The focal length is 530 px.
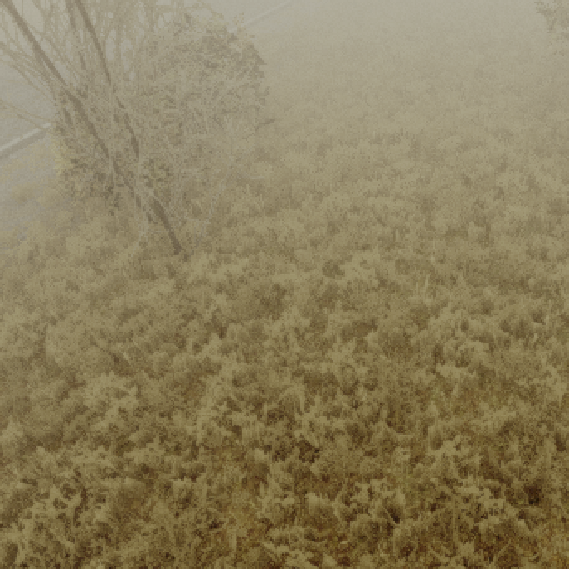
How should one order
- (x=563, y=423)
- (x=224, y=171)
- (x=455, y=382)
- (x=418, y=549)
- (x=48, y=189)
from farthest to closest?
(x=48, y=189)
(x=224, y=171)
(x=455, y=382)
(x=563, y=423)
(x=418, y=549)

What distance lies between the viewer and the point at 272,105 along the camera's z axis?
12875 mm

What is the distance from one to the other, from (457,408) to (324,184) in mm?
5216

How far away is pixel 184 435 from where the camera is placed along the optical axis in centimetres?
668

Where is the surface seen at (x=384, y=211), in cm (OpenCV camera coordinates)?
(176, -129, 902)

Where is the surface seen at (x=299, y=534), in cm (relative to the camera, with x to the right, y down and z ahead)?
(21, 244, 571)

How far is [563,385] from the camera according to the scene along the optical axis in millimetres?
5660

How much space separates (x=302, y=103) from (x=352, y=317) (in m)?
7.33

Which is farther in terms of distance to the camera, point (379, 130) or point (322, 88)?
point (322, 88)

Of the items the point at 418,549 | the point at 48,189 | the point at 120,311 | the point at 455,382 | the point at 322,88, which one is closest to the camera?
the point at 418,549

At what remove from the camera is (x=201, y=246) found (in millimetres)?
9478

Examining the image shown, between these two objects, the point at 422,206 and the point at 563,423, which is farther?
the point at 422,206

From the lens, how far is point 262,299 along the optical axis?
27.9ft

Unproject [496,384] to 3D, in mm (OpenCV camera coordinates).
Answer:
(2686, 1240, 6521)

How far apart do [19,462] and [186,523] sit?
2.59m

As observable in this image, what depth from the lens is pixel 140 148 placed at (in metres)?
7.89

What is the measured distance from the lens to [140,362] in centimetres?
798

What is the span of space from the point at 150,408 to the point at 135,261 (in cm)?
310

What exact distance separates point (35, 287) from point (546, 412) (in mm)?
7379

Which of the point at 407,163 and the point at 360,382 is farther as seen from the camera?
the point at 407,163

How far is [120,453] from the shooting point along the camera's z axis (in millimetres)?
7019

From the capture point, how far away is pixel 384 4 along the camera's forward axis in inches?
728

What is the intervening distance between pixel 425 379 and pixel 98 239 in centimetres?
613
